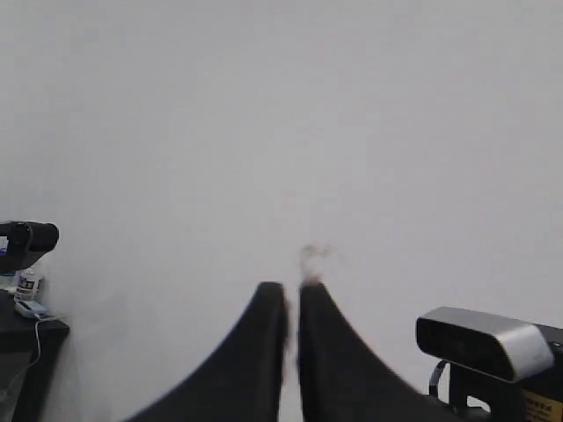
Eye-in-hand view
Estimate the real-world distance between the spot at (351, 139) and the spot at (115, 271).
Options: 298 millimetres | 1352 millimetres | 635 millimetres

635 millimetres

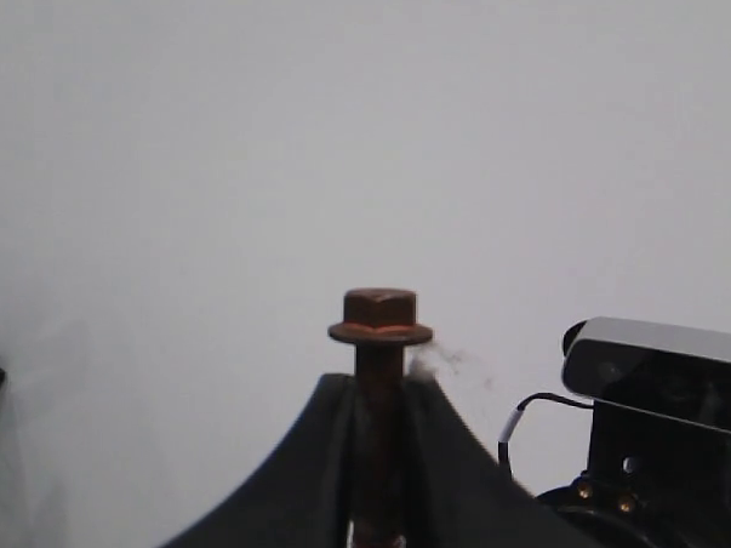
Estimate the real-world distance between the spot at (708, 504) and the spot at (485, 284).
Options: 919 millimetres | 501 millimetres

501 millimetres

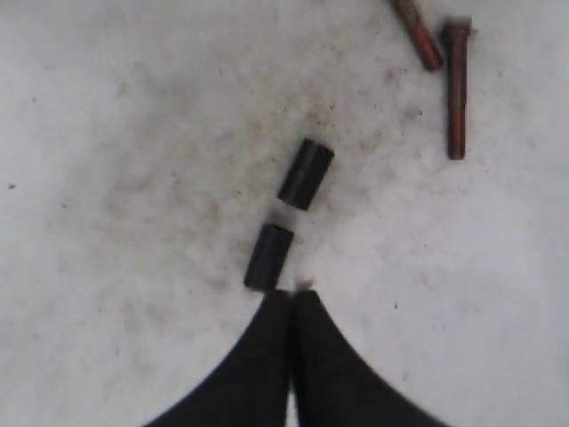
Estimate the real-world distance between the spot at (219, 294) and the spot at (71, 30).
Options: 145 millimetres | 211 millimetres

145 millimetres

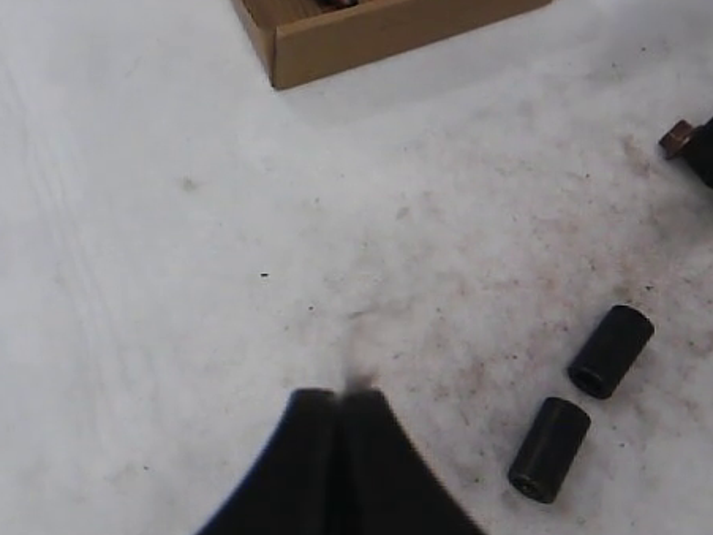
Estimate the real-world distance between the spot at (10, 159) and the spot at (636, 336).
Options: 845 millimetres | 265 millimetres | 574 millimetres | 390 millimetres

265 millimetres

